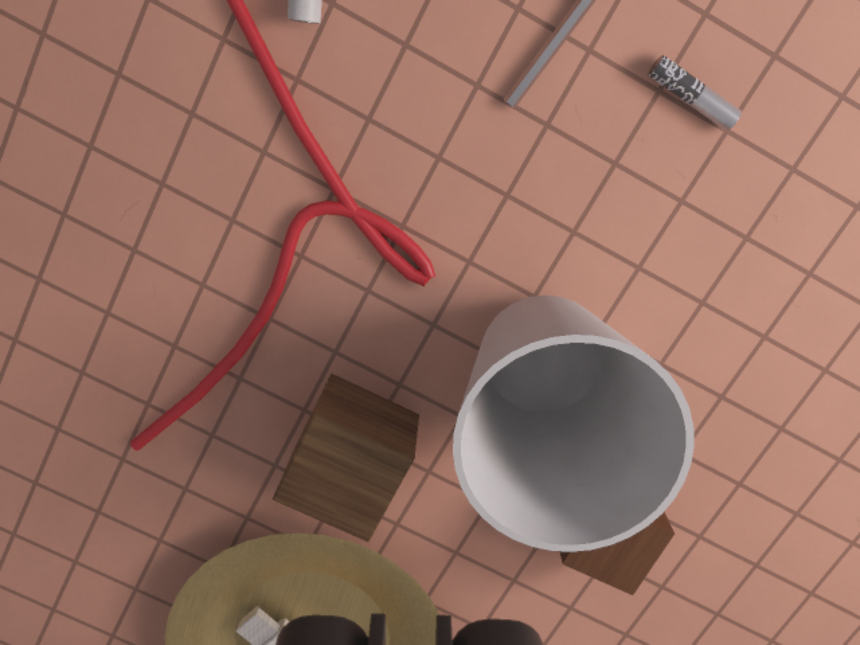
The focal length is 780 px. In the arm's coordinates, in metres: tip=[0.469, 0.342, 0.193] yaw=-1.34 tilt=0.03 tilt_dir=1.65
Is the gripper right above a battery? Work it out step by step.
Battery: pixel (695, 93)
Spot straight below the gripper: (440, 246)
Gap right in the picture ≈ 0.110 m
Gap up in the picture ≈ 0.074 m
Picture right, in the arm's axes = (cos(yaw), sin(yaw)) = (cos(-1.34), sin(-1.34)) = (0.229, -0.973)
Picture up, in the arm's axes = (-sin(yaw), cos(yaw)) = (0.973, 0.229)
Move = gap right × picture right + gap up × picture up = 0.110 × (0.229, -0.973) + 0.074 × (0.973, 0.229) = (0.097, -0.090) m
Target = tip + move = (0.469, 0.342) + (0.097, -0.090) = (0.566, 0.252) m
Length of the move = √(0.097² + (-0.090)²) = 0.132 m
Lined up (within 0.02 m)? 0.132 ≥ 0.02, so no
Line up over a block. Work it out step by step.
Block: pixel (350, 458)
Spot straight below the gripper: (440, 246)
Gap right in the picture ≈ -0.038 m
Gap up in the picture ≈ -0.090 m
Picture right, in the arm's axes = (cos(yaw), sin(yaw)) = (cos(-1.34), sin(-1.34)) = (0.229, -0.973)
Picture up, in the arm's axes = (-sin(yaw), cos(yaw)) = (0.973, 0.229)
Move = gap right × picture right + gap up × picture up = -0.038 × (0.229, -0.973) + (-0.090) × (0.973, 0.229) = (-0.096, 0.016) m
Target = tip + move = (0.469, 0.342) + (-0.096, 0.016) = (0.373, 0.358) m
Length of the move = √((-0.096)² + 0.016²) = 0.097 m
Lined up to begin with (within 0.02 m)? 0.097 ≥ 0.02, so no
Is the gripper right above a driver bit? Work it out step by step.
Driver bit: pixel (547, 51)
Spot straight below the gripper: (440, 246)
Gap right in the picture ≈ 0.045 m
Gap up in the picture ≈ 0.089 m
Picture right, in the arm's axes = (cos(yaw), sin(yaw)) = (cos(-1.34), sin(-1.34)) = (0.229, -0.973)
Picture up, in the arm's axes = (-sin(yaw), cos(yaw)) = (0.973, 0.229)
Move = gap right × picture right + gap up × picture up = 0.045 × (0.229, -0.973) + 0.089 × (0.973, 0.229) = (0.097, -0.023) m
Target = tip + move = (0.469, 0.342) + (0.097, -0.023) = (0.566, 0.319) m
Length of the move = √(0.097² + (-0.023)²) = 0.100 m
Lined up (within 0.02 m)? 0.100 ≥ 0.02, so no
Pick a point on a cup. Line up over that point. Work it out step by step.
Cup: pixel (569, 430)
Spot straight below the gripper: (440, 246)
Gap right in the picture ≈ 0.065 m
Gap up in the picture ≈ -0.084 m
Picture right, in the arm's axes = (cos(yaw), sin(yaw)) = (cos(-1.34), sin(-1.34)) = (0.229, -0.973)
Picture up, in the arm's axes = (-sin(yaw), cos(yaw)) = (0.973, 0.229)
Move = gap right × picture right + gap up × picture up = 0.065 × (0.229, -0.973) + (-0.084) × (0.973, 0.229) = (-0.067, -0.082) m
Target = tip + move = (0.469, 0.342) + (-0.067, -0.082) = (0.402, 0.260) m
Length of the move = √((-0.067)² + (-0.082)²) = 0.106 m
Lined up to begin with (within 0.02 m)? 0.106 ≥ 0.02, so no
